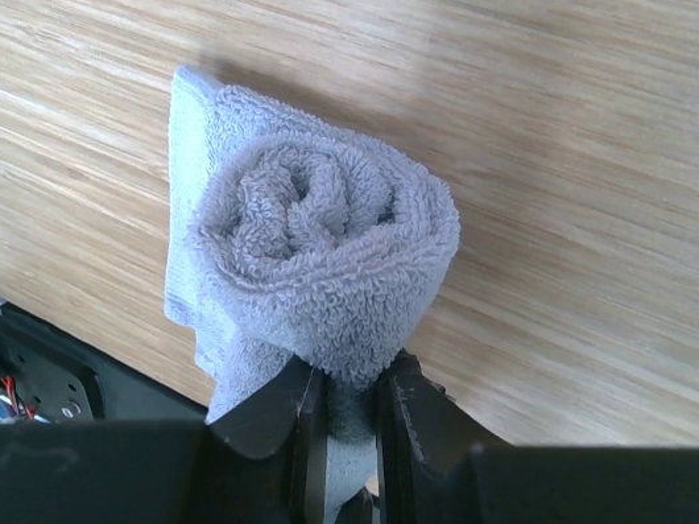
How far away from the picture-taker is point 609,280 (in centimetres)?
13.4

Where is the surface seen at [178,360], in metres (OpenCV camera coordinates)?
(-0.083, 0.048, 0.252)

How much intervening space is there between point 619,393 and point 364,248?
3.77 inches

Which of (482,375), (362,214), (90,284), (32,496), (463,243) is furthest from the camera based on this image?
(90,284)

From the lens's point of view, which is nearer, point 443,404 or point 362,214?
point 443,404

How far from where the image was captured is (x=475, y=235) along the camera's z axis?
14.4 centimetres

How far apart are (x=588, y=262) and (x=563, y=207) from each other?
0.017 metres

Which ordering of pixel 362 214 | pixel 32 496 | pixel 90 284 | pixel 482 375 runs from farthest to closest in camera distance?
1. pixel 90 284
2. pixel 482 375
3. pixel 362 214
4. pixel 32 496

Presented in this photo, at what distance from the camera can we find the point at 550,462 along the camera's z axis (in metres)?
0.032

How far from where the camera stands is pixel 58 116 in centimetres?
19.6

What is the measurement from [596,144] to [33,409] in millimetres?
372

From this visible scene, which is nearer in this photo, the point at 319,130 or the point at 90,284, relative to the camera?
the point at 319,130

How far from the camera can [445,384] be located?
181 mm

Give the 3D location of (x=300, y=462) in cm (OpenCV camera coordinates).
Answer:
(-0.6, 2.5, 6.3)

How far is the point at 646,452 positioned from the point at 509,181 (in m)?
0.108

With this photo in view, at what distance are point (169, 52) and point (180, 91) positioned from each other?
18 mm

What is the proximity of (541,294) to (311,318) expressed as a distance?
2.83 inches

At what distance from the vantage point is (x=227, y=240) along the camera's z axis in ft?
0.401

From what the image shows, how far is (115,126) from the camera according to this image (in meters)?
0.185

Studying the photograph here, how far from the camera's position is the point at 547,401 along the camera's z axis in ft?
0.537

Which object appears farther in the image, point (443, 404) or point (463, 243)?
point (463, 243)

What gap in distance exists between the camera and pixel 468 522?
0.035m

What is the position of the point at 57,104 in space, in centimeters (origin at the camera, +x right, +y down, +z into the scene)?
(-10.7, -5.7, 19.3)
